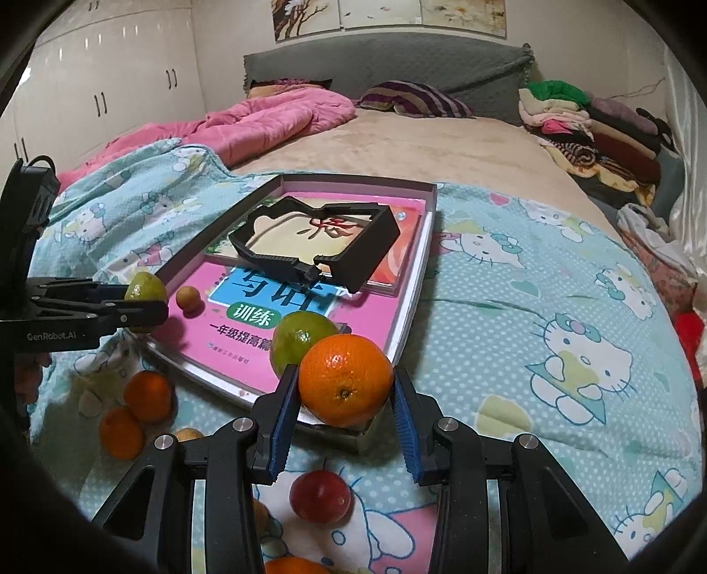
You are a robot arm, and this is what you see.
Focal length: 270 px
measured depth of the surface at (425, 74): 125.9 centimeters.
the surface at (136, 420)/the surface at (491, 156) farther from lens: The surface at (491, 156).
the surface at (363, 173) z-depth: 43.0 centimeters.
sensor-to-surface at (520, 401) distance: 12.9 centimeters.
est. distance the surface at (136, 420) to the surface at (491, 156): 77.2 centimeters.
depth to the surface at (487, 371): 15.0 centimeters.
